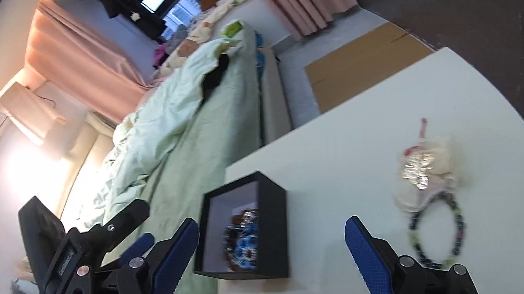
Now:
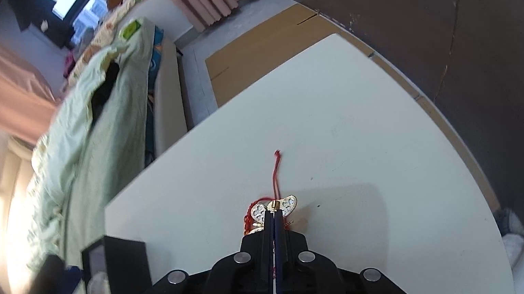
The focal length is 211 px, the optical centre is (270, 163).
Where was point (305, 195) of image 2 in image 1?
[444, 145]
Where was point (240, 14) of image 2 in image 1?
[335, 28]
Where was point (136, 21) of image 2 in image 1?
[238, 22]
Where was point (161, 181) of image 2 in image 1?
[313, 140]
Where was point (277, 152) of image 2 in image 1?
[423, 119]
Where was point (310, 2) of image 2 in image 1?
[401, 22]
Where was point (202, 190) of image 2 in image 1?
[361, 144]
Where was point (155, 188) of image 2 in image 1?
[306, 145]
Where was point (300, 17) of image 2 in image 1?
[393, 36]
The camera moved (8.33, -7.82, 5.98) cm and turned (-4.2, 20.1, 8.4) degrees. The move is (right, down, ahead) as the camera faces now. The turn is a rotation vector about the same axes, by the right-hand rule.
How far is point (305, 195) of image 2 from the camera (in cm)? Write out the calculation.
Match in image 1: (444, 145)
Lens distortion: too large to triangulate
Depth by eye ≈ 15.4 cm
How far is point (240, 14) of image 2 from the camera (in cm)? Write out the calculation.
Match in image 1: (335, 28)
Lens distortion: too large to triangulate
Depth by eye ≈ 123.6 cm
